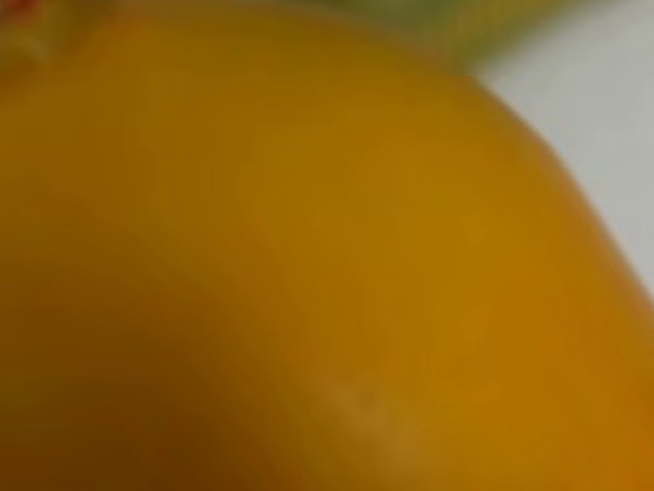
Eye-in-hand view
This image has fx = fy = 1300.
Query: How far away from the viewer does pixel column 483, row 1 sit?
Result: 0.270 meters
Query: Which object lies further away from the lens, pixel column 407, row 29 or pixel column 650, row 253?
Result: pixel column 650, row 253
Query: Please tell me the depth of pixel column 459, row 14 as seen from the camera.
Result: 0.269 meters
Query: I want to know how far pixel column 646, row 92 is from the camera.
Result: 0.315 meters
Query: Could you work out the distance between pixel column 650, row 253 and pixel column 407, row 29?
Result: 0.087 meters
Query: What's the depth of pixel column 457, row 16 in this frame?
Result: 0.269 meters
